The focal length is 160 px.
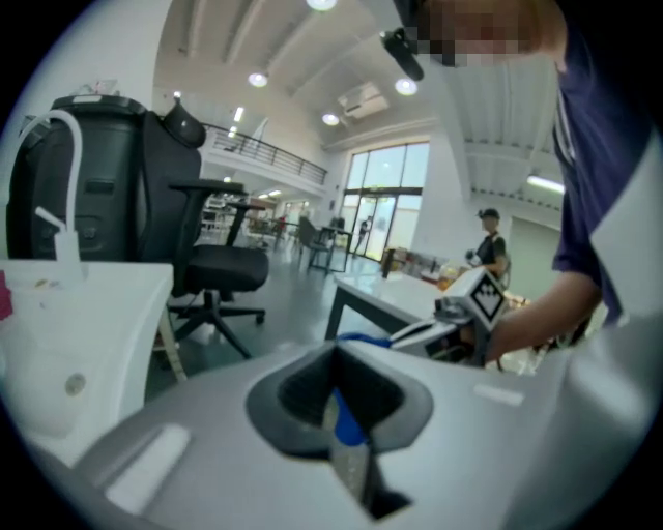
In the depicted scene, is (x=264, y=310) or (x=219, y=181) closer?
(x=219, y=181)

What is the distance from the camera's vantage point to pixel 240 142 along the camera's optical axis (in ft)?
13.349

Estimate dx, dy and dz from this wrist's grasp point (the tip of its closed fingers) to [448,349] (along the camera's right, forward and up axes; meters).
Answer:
(0.152, 0.064, -0.061)

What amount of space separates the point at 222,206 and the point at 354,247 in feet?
15.628

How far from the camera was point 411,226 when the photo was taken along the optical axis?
13.914 feet

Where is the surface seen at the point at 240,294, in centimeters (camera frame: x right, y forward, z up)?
(-77.5, 119.2, -23.1)

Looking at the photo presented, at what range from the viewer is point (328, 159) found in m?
6.215

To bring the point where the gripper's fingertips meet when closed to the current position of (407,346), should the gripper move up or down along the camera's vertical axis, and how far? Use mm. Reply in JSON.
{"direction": "down", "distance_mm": 48}

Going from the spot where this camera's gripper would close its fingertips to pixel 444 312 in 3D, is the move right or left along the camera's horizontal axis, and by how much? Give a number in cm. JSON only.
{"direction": "right", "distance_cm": 16.5}

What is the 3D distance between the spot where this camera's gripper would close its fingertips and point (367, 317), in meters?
0.478

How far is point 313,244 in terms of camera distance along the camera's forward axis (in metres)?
2.218

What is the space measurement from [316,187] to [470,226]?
569.6 cm

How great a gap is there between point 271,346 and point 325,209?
628.6 centimetres

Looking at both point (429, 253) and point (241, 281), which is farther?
point (429, 253)

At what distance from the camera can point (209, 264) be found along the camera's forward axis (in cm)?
45.7

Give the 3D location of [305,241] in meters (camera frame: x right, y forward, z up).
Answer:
(-0.391, 2.142, 0.355)

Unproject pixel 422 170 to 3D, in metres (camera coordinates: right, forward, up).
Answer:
(2.712, 3.939, 2.962)

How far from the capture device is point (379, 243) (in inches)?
196.01

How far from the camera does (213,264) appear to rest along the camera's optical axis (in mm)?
470

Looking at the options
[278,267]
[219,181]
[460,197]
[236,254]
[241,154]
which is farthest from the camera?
[241,154]

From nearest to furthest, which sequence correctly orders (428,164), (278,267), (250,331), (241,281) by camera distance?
(241,281)
(250,331)
(278,267)
(428,164)

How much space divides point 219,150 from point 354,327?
6098 millimetres

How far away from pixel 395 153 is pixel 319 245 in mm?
4825

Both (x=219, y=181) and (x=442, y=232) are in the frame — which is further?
(x=442, y=232)

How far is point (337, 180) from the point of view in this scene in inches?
234.13

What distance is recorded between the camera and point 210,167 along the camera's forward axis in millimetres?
3801

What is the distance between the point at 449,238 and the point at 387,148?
3.954m
